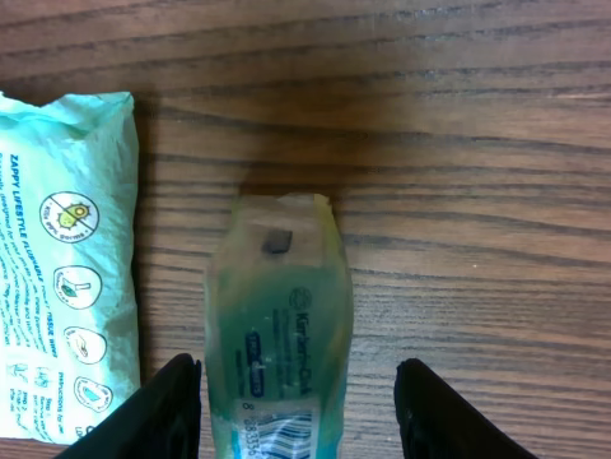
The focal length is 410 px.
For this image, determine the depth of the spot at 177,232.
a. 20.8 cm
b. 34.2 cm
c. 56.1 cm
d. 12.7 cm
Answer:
d. 12.7 cm
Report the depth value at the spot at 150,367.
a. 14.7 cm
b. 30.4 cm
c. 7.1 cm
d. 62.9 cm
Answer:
a. 14.7 cm
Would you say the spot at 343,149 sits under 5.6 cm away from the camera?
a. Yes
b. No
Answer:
b. No
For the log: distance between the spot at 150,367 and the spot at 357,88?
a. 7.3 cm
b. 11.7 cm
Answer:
b. 11.7 cm
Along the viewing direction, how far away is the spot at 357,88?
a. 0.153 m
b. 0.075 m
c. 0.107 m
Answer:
c. 0.107 m
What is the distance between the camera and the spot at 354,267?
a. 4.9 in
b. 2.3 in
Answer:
a. 4.9 in
